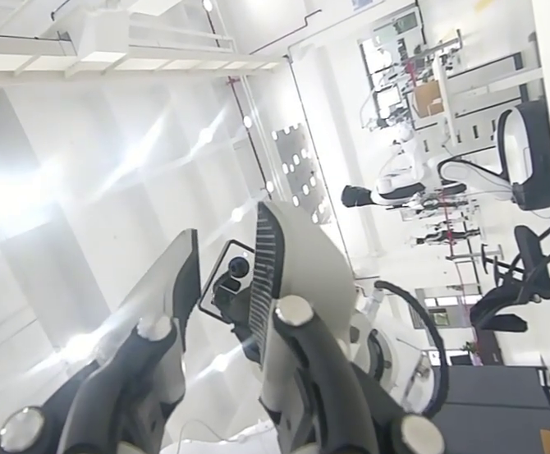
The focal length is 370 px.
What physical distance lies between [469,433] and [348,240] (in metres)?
3.69

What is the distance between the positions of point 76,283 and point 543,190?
4.73m

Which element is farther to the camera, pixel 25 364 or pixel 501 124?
pixel 25 364

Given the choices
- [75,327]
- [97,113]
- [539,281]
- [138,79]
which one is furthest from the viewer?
[138,79]

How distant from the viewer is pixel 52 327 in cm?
412.8

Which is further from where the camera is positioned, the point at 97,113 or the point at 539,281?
the point at 97,113

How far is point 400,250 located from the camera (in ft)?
22.77

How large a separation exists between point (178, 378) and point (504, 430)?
483.9 centimetres

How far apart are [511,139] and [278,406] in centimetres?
304.3

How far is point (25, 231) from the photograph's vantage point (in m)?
4.04

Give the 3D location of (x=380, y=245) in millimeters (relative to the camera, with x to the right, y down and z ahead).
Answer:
(1856, 330, 7054)

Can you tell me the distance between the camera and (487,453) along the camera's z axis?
3.83 metres

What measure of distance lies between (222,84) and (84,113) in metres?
2.94

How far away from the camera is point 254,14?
265.59 inches

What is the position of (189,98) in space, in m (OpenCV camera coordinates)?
(-1.545, -2.262, 6.248)

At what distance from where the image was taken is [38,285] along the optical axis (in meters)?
4.07

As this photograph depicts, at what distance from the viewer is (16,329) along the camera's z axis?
3.87 meters

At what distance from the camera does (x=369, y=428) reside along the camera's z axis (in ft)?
0.23

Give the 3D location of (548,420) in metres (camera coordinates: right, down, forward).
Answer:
(2.557, 1.852, 3.931)

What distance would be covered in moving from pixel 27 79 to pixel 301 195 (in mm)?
4928

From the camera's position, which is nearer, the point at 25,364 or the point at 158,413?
the point at 158,413

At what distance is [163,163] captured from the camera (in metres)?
5.62

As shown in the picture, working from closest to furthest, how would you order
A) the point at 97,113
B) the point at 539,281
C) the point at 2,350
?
the point at 539,281, the point at 2,350, the point at 97,113
